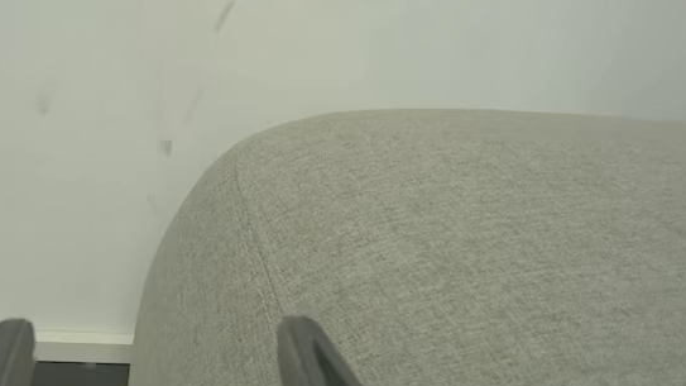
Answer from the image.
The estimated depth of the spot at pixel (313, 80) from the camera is 46 cm.
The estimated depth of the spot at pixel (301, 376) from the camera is 9 cm.
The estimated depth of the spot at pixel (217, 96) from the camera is 44 cm.
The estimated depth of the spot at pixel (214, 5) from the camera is 42 cm.
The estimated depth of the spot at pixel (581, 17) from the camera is 49 cm.
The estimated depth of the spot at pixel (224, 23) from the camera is 42 cm.
